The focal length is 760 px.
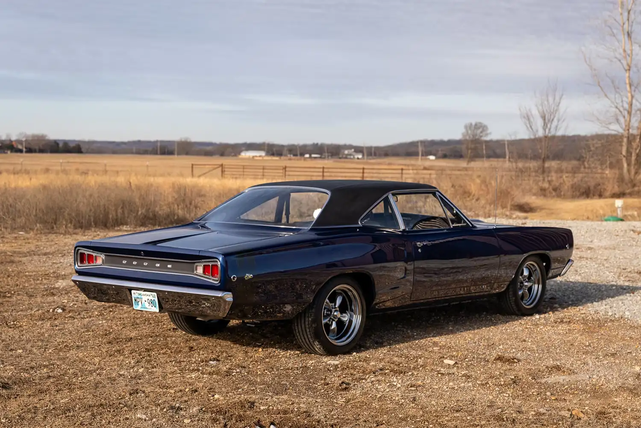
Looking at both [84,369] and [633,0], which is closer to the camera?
[84,369]

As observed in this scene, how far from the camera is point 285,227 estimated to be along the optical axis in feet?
21.0

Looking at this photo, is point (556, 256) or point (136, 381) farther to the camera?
point (556, 256)

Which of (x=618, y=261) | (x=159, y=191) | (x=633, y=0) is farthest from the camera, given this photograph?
(x=633, y=0)

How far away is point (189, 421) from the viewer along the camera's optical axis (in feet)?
14.8

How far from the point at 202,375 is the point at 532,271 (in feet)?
14.0

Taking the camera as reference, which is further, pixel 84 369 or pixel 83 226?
pixel 83 226

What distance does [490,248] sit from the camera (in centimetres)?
759

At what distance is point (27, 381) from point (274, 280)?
1.85 meters

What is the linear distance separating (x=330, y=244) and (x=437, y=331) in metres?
1.83

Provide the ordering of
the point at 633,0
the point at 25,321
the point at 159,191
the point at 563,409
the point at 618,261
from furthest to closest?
the point at 633,0 → the point at 159,191 → the point at 618,261 → the point at 25,321 → the point at 563,409

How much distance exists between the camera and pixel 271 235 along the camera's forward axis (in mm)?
6133

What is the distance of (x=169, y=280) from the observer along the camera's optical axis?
18.5 ft

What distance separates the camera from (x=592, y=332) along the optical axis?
7426 millimetres

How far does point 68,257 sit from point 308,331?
730 cm

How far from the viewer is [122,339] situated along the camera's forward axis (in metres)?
6.75

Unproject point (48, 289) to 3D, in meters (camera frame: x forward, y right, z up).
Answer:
(9.28, -3.30, -0.91)

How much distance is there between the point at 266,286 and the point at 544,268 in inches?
158

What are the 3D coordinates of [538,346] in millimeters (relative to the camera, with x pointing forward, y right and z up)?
(6770, 1932, -1177)

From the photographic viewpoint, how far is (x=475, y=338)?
704 centimetres

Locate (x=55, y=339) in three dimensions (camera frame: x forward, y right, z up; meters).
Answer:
(6.71, -2.33, -1.10)

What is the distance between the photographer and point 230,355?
623 cm

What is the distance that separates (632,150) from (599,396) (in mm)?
33195
